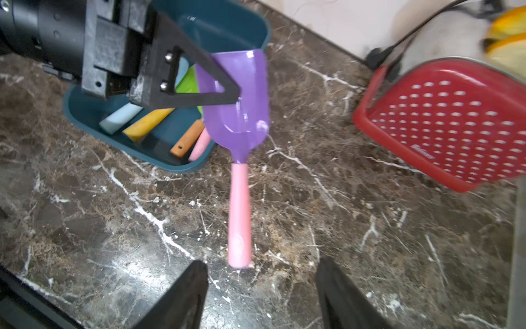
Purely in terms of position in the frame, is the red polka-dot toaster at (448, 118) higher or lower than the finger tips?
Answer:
In the frame, the red polka-dot toaster at (448, 118) appears higher than the finger tips.
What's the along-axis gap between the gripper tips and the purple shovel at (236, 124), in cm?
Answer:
Around 12.4 centimetres forward.
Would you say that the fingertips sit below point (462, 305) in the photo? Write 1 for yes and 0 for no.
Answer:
0.
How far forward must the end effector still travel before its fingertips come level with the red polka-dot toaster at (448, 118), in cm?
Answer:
22.9 centimetres in the pointing direction.
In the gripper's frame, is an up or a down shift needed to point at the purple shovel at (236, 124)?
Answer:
Go up.
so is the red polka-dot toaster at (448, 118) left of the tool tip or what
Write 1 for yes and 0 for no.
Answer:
0
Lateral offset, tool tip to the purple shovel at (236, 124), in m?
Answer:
About 0.028 metres left, I think.
